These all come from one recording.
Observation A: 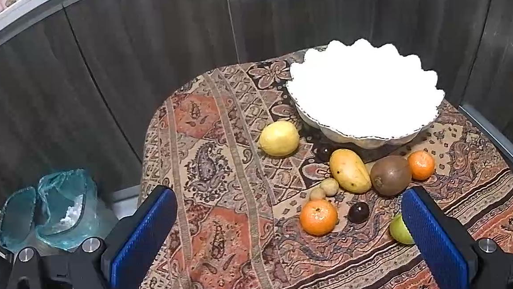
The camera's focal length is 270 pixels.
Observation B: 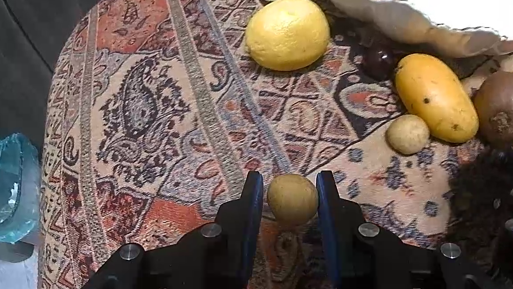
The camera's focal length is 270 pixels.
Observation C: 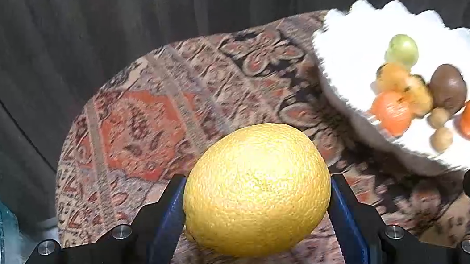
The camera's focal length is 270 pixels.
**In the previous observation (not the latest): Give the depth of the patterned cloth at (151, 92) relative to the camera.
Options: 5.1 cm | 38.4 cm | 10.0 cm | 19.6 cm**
19.6 cm

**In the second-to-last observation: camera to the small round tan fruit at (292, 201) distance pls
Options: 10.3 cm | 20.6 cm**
10.3 cm

